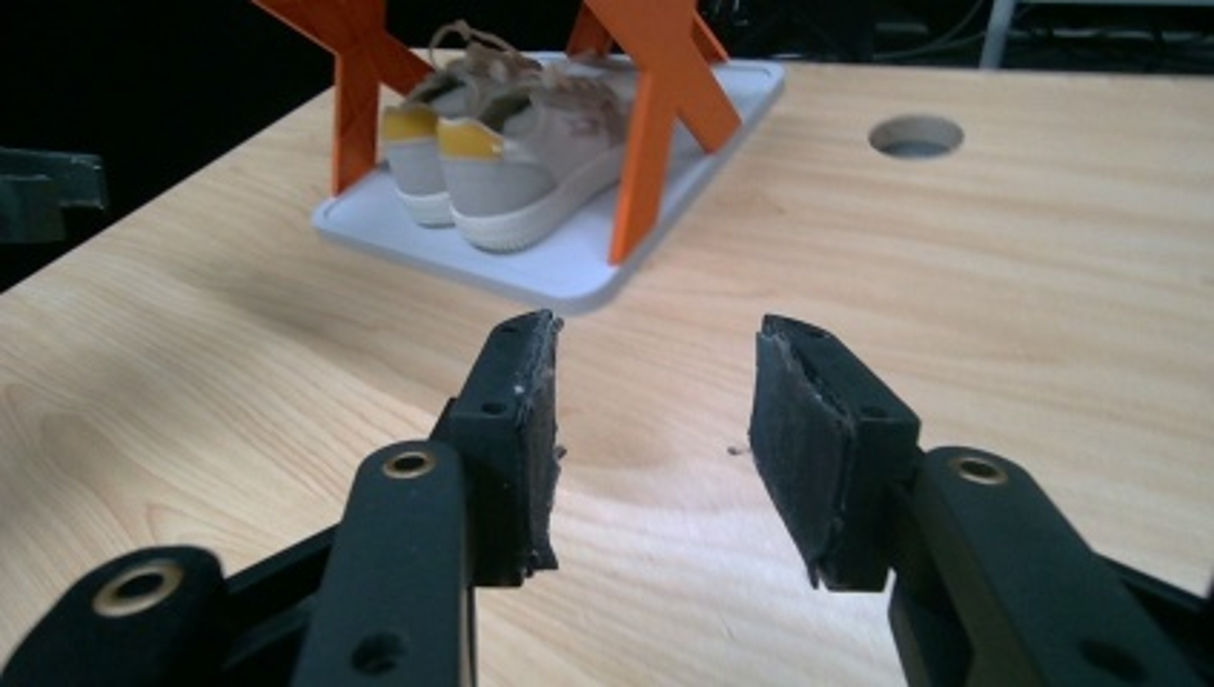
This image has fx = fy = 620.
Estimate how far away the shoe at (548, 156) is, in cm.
32.1
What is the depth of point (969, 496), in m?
0.07
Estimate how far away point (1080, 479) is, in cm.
20.1
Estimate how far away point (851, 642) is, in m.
0.18
